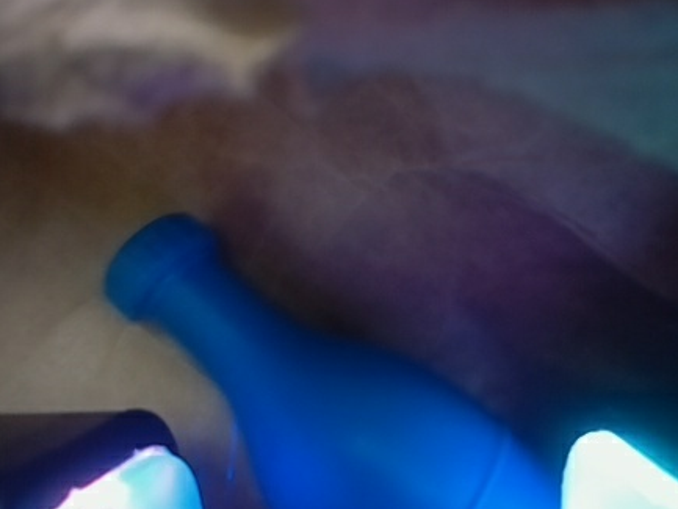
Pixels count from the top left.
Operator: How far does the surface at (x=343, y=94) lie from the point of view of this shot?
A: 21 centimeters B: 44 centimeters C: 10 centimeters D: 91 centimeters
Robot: C
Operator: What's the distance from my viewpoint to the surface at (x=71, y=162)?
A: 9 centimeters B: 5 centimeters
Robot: A
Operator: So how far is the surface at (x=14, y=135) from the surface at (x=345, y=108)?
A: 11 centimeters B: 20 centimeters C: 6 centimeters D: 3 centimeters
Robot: C
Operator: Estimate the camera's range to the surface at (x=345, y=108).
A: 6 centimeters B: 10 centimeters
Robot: B
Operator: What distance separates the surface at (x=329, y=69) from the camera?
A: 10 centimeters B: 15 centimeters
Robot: A
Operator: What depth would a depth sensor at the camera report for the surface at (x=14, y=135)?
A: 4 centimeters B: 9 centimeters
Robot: B
